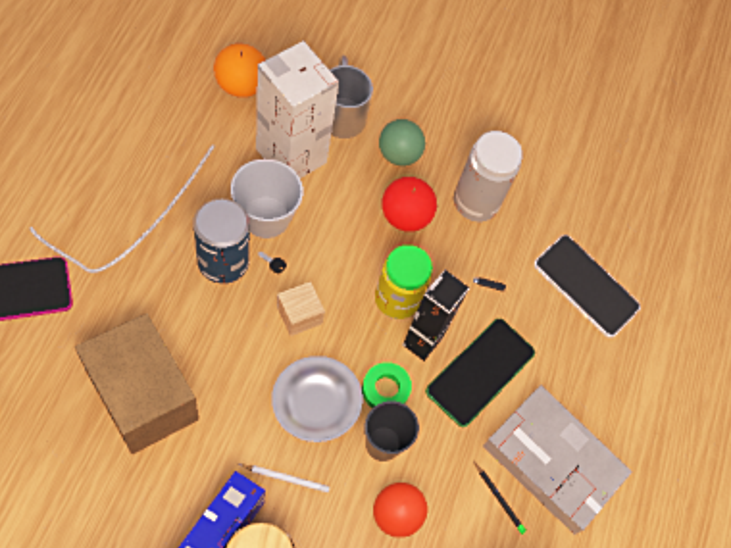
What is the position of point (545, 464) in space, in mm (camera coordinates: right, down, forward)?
(232, 246, 1230)

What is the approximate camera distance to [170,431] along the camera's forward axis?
1225 millimetres

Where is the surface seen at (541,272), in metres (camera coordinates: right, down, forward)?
(0.253, -0.003, 1.377)

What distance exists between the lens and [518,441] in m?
1.239

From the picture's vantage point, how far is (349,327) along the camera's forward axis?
1.319 meters

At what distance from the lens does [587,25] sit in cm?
157.6

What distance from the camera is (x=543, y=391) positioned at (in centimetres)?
127.0

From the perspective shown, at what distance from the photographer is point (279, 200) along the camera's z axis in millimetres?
1377

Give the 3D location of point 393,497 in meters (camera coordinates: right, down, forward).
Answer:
(0.035, 0.268, 1.171)

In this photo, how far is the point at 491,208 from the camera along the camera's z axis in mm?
1365

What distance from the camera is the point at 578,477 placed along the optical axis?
4.027 feet

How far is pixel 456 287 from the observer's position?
1158 millimetres

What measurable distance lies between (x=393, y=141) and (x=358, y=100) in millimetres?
111
